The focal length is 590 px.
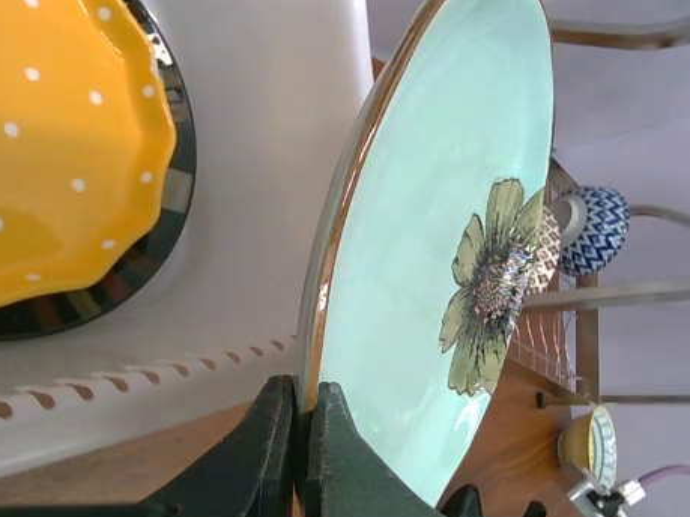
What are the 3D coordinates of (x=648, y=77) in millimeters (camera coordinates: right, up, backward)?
(368, 219, -722)

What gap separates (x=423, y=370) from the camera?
21.9 cm

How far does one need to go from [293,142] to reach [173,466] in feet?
0.689

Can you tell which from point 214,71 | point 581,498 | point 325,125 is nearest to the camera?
point 325,125

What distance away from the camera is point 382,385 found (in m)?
0.193

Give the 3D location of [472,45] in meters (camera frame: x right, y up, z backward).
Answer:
(0.038, 0.062, -0.176)

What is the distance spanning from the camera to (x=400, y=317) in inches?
7.70

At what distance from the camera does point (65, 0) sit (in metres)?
0.309

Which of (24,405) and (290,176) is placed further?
(290,176)

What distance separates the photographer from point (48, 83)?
0.974 ft

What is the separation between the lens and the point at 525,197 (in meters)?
0.246

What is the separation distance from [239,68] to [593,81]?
1.728ft

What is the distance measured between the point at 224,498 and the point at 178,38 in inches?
13.72

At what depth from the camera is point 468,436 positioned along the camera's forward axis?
9.88 inches

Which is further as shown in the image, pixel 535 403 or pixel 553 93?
pixel 535 403

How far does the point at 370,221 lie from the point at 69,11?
9.45 inches

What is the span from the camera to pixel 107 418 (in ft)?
0.572

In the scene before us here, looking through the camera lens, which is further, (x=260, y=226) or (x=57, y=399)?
(x=260, y=226)

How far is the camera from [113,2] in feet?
1.054

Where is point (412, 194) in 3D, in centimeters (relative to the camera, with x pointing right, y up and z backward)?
(2.1, 1.9, -18.2)

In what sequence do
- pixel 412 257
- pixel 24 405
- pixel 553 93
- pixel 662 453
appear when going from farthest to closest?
pixel 662 453 → pixel 553 93 → pixel 412 257 → pixel 24 405

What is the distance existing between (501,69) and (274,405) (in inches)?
5.37

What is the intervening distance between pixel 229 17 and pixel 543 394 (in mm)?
631
